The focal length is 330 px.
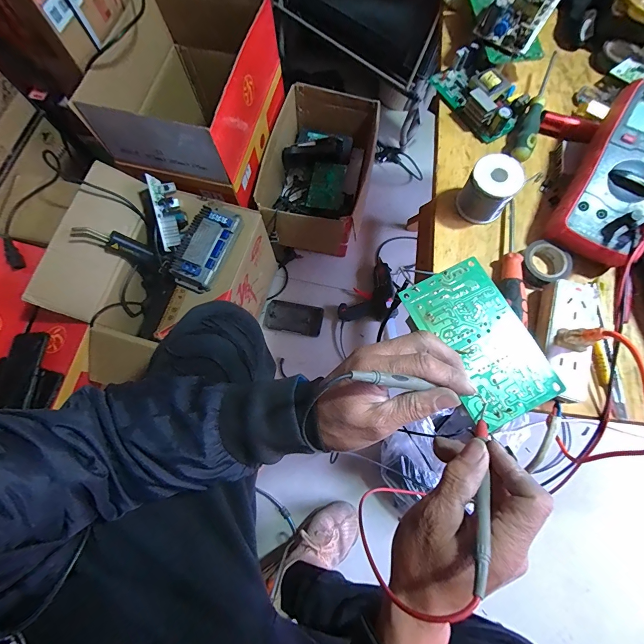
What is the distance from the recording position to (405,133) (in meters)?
0.947

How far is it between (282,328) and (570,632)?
0.927 meters

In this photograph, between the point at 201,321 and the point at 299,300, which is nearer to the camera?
the point at 201,321

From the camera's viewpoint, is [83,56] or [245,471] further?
[83,56]

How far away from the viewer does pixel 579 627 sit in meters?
0.712

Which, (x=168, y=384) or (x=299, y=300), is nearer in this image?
(x=168, y=384)

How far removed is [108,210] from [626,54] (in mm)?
829

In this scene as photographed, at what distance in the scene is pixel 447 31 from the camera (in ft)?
1.564

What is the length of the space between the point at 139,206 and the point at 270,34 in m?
0.475

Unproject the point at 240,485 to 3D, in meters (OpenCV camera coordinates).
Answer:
(-0.103, 0.208, 0.423)

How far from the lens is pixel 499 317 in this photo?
320 millimetres

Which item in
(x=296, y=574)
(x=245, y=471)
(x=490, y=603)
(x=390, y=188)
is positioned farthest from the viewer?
(x=390, y=188)

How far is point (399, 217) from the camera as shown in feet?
3.332

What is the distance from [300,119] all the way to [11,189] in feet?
2.349

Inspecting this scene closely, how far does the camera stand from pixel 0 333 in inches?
25.87

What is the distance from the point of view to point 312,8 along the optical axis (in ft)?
3.010

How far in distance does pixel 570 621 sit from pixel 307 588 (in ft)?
1.977

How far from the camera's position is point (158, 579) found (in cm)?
36.6

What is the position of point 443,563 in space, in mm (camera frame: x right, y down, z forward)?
(83, 164, 226)

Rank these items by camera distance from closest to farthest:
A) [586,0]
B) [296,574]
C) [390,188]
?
1. [586,0]
2. [296,574]
3. [390,188]

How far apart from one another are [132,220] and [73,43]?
34.1 centimetres

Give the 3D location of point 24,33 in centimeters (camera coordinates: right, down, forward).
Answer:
(-52.4, -50.8, 58.9)

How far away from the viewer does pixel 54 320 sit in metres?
0.653
